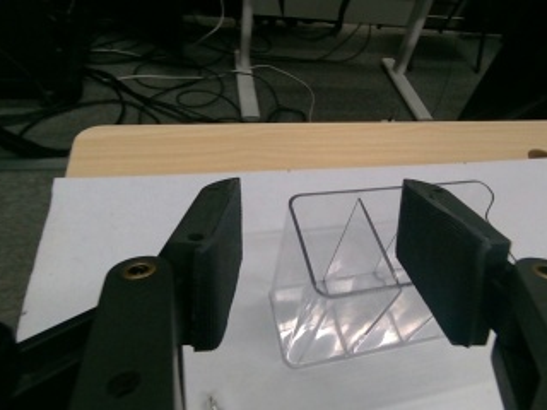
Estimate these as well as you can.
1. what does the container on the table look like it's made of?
It looks like clear plastic.
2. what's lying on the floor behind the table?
There are tangled dark cables and some pale ones on the floor behind the table.
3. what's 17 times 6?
102
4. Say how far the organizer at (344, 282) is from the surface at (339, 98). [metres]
Looks like 1.434 metres.
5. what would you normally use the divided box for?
sorting and storing small items
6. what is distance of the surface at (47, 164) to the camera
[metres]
Maybe 1.187 metres.
